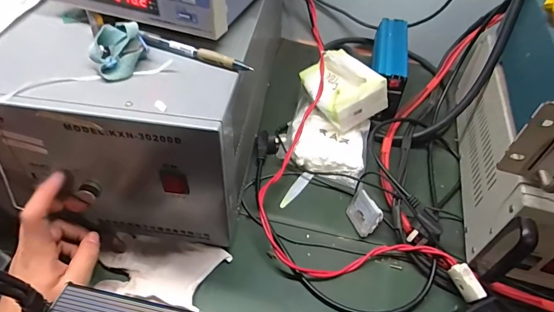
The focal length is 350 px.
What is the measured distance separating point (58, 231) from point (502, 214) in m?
0.489

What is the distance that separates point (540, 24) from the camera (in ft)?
1.375

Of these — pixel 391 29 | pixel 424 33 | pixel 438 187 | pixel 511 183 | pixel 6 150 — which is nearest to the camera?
pixel 6 150

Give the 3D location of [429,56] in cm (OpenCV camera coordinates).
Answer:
(33.2, -21.6, 76.0)

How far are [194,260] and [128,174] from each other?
13.7 cm

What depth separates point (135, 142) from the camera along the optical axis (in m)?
0.445

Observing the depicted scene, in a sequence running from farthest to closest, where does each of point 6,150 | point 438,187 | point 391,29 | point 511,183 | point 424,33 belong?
1. point 424,33
2. point 391,29
3. point 438,187
4. point 511,183
5. point 6,150

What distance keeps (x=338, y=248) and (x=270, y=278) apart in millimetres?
96

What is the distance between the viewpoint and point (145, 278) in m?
0.408

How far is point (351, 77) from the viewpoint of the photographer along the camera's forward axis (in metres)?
0.556

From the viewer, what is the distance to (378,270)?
432mm

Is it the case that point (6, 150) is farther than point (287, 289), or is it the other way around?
point (287, 289)

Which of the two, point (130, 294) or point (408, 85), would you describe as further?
point (408, 85)

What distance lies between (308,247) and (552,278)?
0.311 m

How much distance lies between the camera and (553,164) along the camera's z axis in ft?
1.081

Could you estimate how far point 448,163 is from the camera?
0.564 metres

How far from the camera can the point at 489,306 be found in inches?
14.84

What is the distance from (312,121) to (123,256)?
0.333m

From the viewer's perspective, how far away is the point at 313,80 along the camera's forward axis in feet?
1.882

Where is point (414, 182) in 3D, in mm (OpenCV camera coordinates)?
(214, 42, 546)

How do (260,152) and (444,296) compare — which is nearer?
(444,296)

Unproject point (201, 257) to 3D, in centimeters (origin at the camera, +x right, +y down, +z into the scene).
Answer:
(-9.2, 12.4, 43.2)

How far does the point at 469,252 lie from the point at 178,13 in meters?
0.438
